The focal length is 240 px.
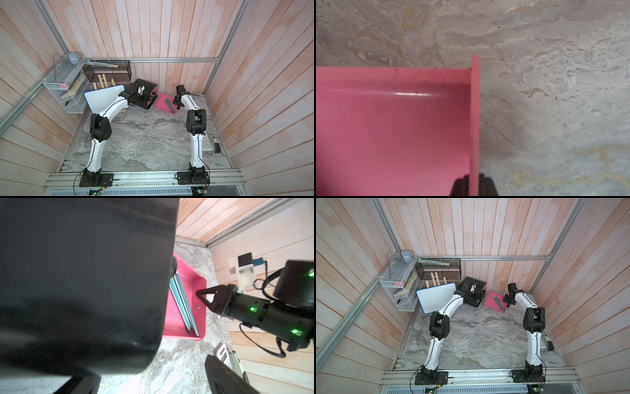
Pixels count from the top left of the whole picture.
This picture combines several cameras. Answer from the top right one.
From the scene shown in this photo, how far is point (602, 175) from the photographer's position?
0.153 m

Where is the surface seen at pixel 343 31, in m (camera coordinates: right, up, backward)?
(-0.089, 0.043, -0.159)

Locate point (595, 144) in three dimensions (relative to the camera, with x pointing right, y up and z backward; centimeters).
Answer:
(7.4, -2.5, -15.1)

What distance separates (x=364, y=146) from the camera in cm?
12.1

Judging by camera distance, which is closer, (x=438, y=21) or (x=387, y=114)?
(x=387, y=114)

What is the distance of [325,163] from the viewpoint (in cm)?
12.5

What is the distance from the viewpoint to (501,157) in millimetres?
158

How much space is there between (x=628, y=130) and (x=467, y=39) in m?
0.111

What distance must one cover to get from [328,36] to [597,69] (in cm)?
17.8

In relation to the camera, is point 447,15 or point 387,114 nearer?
point 387,114

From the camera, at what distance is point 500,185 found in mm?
160

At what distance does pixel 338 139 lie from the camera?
121 millimetres

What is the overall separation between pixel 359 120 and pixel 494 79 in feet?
0.255

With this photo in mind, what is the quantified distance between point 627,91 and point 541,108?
2.05 inches

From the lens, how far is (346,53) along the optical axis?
0.161m

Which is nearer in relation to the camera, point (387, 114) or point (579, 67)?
point (387, 114)

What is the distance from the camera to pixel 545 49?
0.473ft
